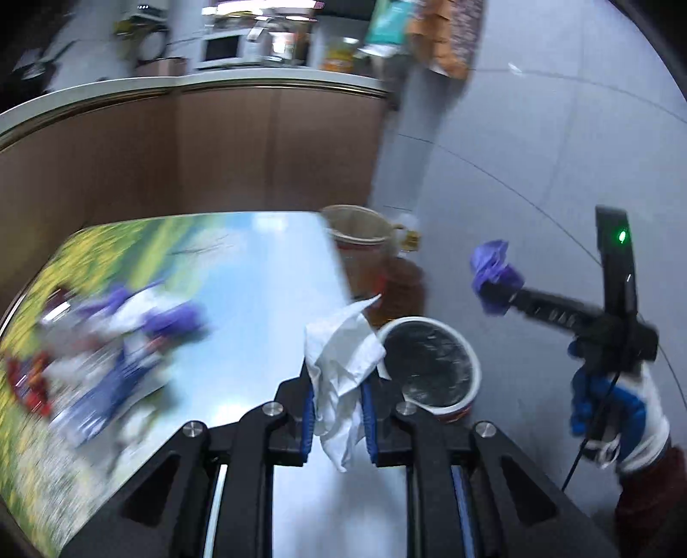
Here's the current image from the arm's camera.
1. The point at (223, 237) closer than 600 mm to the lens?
yes
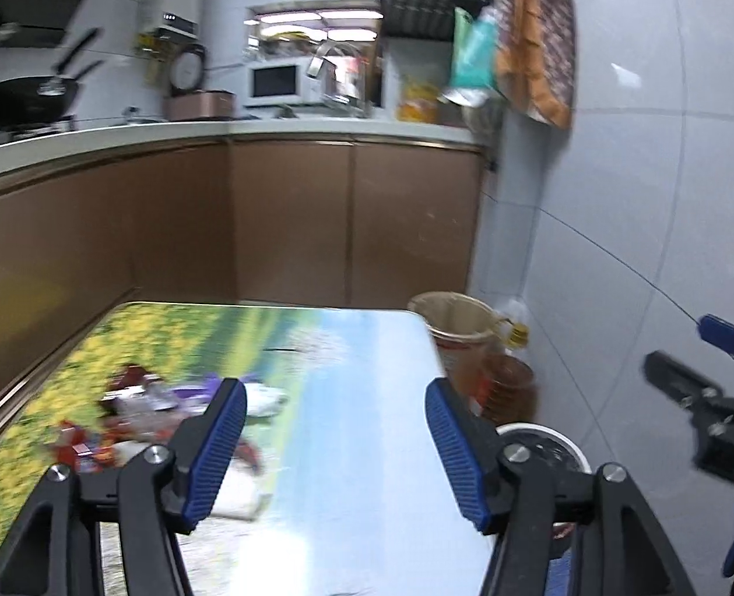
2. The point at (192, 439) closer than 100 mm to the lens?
yes
